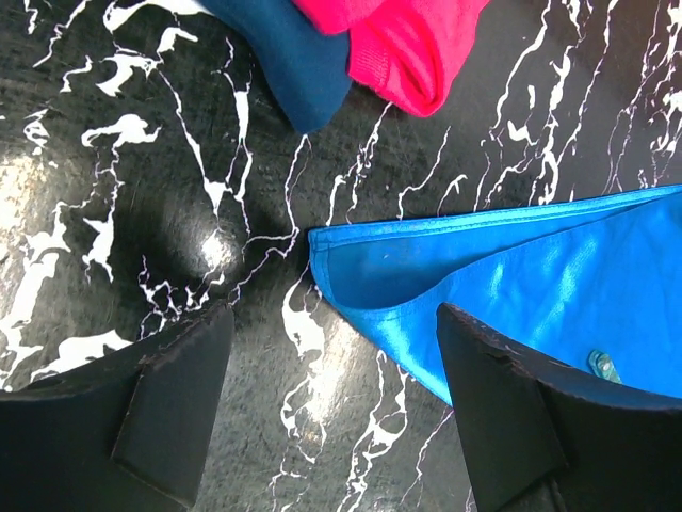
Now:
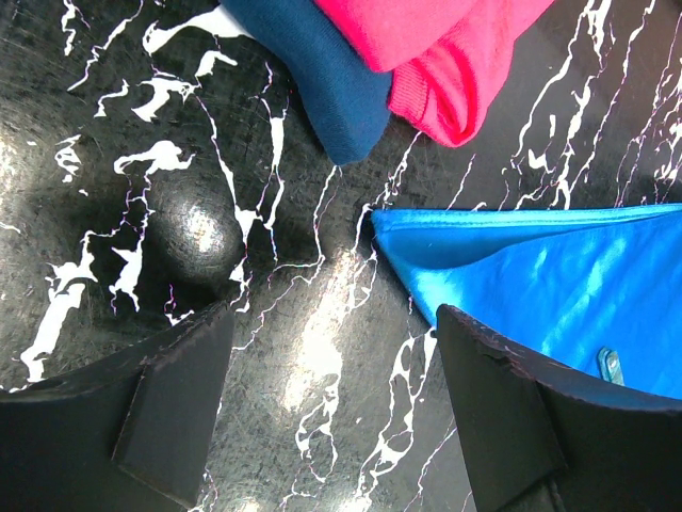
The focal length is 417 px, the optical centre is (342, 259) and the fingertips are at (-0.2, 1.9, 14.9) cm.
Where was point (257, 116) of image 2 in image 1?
[220, 90]
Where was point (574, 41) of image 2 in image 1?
[548, 10]
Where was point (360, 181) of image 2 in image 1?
[331, 154]
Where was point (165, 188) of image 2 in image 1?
[133, 160]
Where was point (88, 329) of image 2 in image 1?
[64, 298]
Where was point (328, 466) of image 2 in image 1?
[317, 446]
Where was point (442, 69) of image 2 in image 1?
[401, 35]
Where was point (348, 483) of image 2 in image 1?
[341, 465]
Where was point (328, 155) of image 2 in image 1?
[294, 126]
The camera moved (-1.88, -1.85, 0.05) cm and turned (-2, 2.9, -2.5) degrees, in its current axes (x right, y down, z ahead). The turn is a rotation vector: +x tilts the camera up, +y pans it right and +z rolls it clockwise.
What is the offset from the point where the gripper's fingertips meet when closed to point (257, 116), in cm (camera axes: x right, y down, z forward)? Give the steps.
Same point in image 1: (220, 90)
Lens distortion: small
Without the rotation = (220, 90) rotated by (2, -2.9, 2.5) degrees = (203, 64)
Parallax in x = 203 − 257 = -54 px
Pixels from centre = 203 − 342 = -139 px
Depth = (focal length × move right − pixels from centre × move ahead) / parallax = (417 × (-1.88) − (-139) × 0.05) / (-54) = (-783.96 − (-6.95)) / (-54) = -777.01 / (-54) = 14.4 cm
Right of the camera = (x − centre x) × depth / focal length = (257 − 342) × 14.4 / 417 = -2.9 cm
Down from the camera = (y − centre y) × depth / focal length = (116 − 259) × 14.4 / 417 = -4.9 cm
Offset = (right, down, depth) − fingertips = (-2.9, -4.9, 14.4) − (-0.2, 1.9, 14.9) = (-2.7, -6.8, -0.5) cm
Between the fingers? no
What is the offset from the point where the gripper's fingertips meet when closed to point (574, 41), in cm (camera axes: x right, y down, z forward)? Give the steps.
Same point in image 1: (548, 10)
Lens distortion: small
Without the rotation = (548, 10) rotated by (2, -2.9, 2.5) degrees = (537, 5)
Parallax in x = 537 − 574 = -37 px
Pixels from centre = 537 − 342 = 195 px
Depth = (focal length × move right − pixels from centre × move ahead) / parallax = (417 × (-1.88) − 195 × 0.05) / (-37) = (-783.96 − 9.75) / (-37) = -793.71 / (-37) = 21.5 cm
Right of the camera ≈ 12.2 cm
Down from the camera ≈ -11.5 cm
Offset = (right, down, depth) − fingertips = (12.2, -11.5, 21.5) − (-0.2, 1.9, 14.9) = (12.4, -13.4, 6.6) cm
Between the fingers? no
